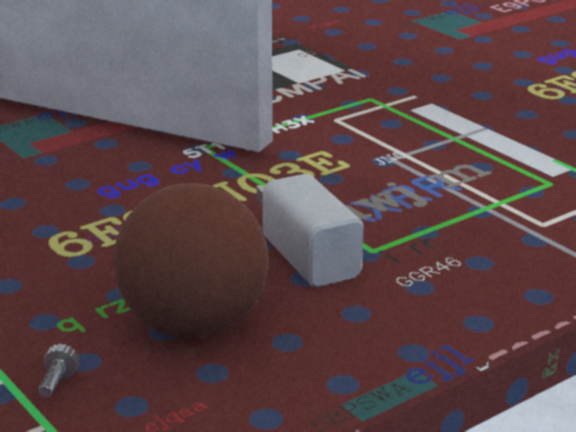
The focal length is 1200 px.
I'd like the distance from the camera to the bolt at (58, 367). Round it. about 0.42 m
The charger at (311, 229): more than 0.35 m from the lens or not? True or false? true
Range to the point at (270, 9)? Round it. about 0.56 m
ok so the point at (68, 66) and the ball at (191, 260), which one is further away from the camera in this shot the point at (68, 66)
How far off is the point at (8, 386) from whoever took this picture? Round it. about 0.42 m
Okay, the point at (145, 272) versus the point at (220, 184): which one's closer to the camera? the point at (145, 272)
